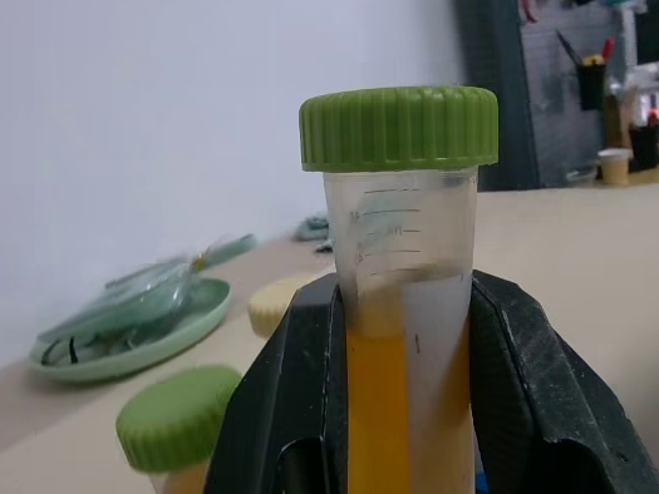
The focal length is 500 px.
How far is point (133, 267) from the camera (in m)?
0.62
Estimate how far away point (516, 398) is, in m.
0.06
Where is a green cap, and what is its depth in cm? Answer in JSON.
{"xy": [404, 127], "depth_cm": 7.1}
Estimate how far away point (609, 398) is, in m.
0.06
